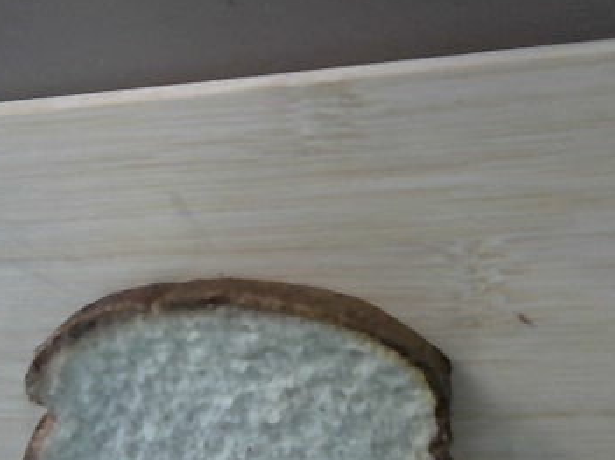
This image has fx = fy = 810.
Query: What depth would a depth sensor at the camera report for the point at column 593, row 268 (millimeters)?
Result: 169
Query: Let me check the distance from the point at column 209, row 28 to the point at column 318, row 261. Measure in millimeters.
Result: 56
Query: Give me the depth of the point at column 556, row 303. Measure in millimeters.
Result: 171
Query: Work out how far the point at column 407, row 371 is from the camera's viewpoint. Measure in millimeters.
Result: 160
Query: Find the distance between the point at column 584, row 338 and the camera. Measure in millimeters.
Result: 172
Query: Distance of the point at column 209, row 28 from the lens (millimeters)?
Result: 180
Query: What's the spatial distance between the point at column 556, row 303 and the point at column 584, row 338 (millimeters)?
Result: 10
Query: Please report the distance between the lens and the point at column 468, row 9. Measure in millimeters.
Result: 171
